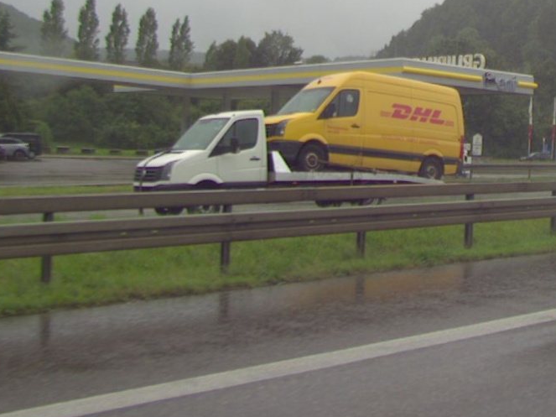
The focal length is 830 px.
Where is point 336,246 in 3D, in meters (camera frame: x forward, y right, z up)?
(12.73, 0.91, -0.55)

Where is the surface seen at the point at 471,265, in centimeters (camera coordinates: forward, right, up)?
(1060, 250, -71)

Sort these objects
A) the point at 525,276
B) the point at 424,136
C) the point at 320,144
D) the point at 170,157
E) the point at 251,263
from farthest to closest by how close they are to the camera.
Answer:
the point at 424,136
the point at 320,144
the point at 170,157
the point at 251,263
the point at 525,276

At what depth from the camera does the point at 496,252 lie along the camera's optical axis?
11078 mm

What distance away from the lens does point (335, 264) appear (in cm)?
985

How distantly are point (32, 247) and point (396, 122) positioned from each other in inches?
523

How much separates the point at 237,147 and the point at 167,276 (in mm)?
8616

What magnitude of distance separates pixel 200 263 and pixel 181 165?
626 centimetres

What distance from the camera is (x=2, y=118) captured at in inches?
2933

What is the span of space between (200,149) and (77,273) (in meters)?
7.53

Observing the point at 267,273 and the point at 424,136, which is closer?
the point at 267,273

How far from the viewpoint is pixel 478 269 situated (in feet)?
31.8

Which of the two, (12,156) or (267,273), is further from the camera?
(12,156)

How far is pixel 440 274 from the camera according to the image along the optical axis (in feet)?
31.0

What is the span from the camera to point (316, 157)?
18997 millimetres

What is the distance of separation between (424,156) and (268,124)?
171 inches

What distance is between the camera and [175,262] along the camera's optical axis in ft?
36.8

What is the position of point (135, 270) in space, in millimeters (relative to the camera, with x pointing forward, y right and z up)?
(10585, -1713, -713)

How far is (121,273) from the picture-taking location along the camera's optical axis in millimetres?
9206

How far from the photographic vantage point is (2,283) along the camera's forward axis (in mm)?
9777

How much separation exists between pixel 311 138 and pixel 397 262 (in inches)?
367

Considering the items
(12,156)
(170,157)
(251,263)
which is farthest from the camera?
(12,156)

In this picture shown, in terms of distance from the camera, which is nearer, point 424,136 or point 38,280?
point 38,280
